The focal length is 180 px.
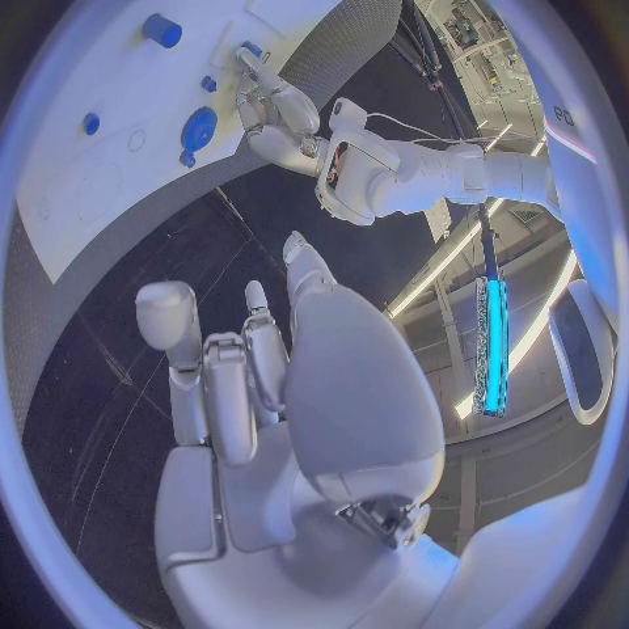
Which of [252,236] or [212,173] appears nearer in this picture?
[212,173]

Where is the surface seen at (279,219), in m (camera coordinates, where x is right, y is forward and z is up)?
(-0.169, 0.976, 0.444)

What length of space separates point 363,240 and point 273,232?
1.863 feet

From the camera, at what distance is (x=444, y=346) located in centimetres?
242.3

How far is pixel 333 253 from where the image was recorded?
42.97 inches

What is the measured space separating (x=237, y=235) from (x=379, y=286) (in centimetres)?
98.6

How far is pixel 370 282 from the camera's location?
3.927 feet

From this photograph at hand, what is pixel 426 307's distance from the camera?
106.93 inches

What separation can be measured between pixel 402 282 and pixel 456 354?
1.664 metres

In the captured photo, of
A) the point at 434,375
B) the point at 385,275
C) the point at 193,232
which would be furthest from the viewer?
the point at 434,375

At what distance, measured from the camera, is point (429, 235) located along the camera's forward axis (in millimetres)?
1055

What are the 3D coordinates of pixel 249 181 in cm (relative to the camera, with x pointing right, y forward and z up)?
(-32.9, 85.3, 59.3)

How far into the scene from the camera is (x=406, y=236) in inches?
41.87

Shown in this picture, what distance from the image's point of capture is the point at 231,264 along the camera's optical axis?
0.886m

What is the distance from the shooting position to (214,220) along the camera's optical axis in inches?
32.66

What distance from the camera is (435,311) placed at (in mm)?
2603

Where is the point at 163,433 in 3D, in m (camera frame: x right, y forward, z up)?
(-0.608, 0.524, -0.400)

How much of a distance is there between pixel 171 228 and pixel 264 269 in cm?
54.5

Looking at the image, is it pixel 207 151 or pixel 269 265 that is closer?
pixel 207 151

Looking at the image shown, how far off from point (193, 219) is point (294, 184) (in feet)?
1.848

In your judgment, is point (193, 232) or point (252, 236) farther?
point (252, 236)

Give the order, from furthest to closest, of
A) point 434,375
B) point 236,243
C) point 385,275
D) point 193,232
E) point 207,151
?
point 434,375 > point 385,275 > point 236,243 > point 193,232 > point 207,151

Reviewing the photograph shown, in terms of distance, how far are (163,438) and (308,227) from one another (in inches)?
44.95
